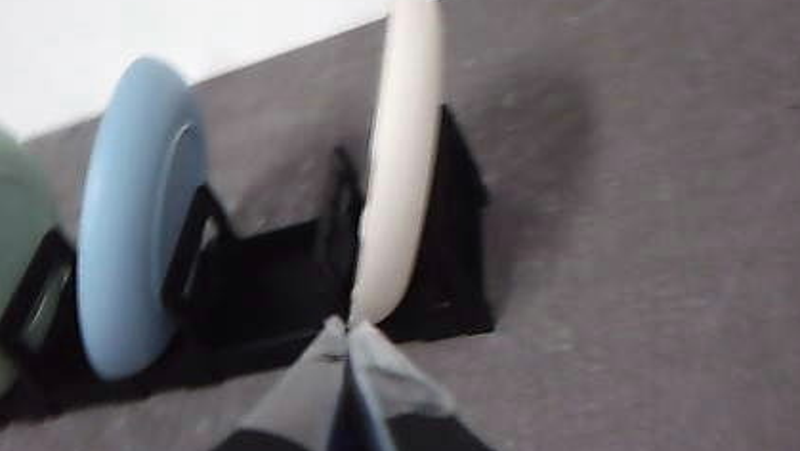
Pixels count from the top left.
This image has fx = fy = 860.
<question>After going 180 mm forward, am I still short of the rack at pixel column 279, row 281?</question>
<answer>Yes.</answer>
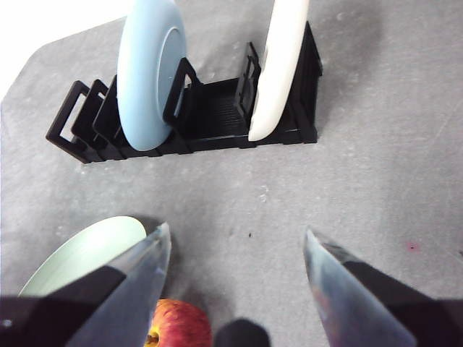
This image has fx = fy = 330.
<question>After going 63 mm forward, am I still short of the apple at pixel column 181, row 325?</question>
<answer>Yes.</answer>
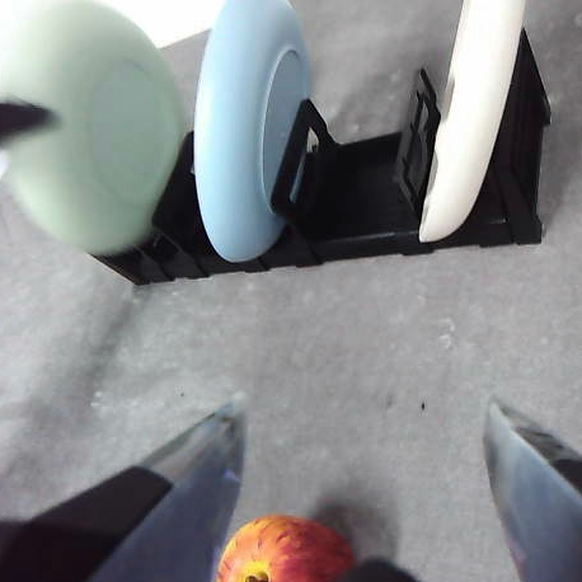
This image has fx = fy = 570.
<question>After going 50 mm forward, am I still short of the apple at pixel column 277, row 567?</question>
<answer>Yes.</answer>
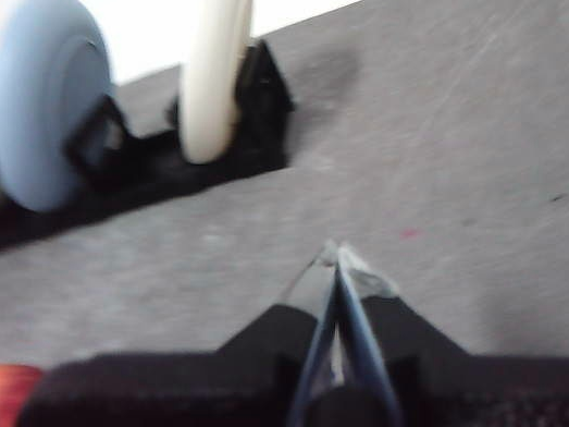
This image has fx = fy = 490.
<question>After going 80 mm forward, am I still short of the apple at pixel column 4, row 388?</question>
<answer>No.</answer>
